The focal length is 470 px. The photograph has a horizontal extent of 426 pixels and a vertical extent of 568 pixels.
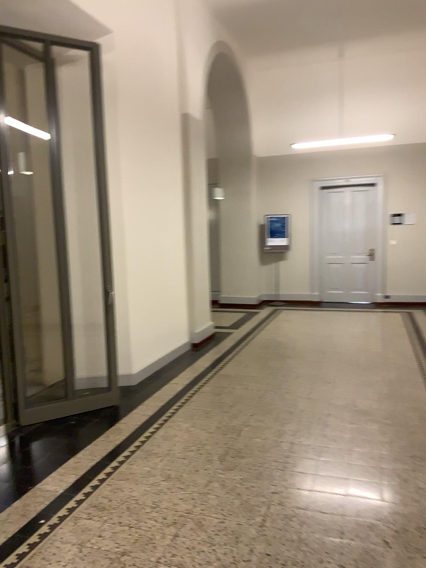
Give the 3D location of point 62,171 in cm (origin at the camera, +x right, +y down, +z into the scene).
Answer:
(-144, -103, 454)

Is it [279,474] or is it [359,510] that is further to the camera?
[279,474]

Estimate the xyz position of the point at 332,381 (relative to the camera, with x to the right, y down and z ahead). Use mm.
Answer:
(1176, 1012, 4605)

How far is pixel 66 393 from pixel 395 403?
9.43 feet

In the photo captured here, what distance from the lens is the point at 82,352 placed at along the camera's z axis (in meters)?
4.68

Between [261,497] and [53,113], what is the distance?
3204mm

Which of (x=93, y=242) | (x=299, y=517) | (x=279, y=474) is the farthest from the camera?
(x=93, y=242)

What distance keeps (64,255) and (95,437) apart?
157 cm

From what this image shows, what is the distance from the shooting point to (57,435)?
3.61m

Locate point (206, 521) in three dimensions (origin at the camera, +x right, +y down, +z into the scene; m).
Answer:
(-0.03, 1.27, 2.47)

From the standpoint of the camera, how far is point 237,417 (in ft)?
12.7

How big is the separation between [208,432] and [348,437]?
1026 mm

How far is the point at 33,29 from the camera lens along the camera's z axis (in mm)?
3828

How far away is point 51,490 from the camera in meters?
2.80

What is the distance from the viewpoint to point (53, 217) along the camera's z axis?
3840 mm

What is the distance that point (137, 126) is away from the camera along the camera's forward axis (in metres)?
4.82

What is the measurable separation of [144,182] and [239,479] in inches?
125

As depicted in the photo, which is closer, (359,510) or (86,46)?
(359,510)

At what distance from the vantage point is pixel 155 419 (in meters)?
3.86

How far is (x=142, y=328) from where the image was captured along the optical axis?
4.95 meters

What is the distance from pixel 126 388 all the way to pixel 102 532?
2.22 metres

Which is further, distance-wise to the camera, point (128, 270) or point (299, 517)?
point (128, 270)

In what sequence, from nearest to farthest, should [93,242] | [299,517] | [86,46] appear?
1. [299,517]
2. [86,46]
3. [93,242]
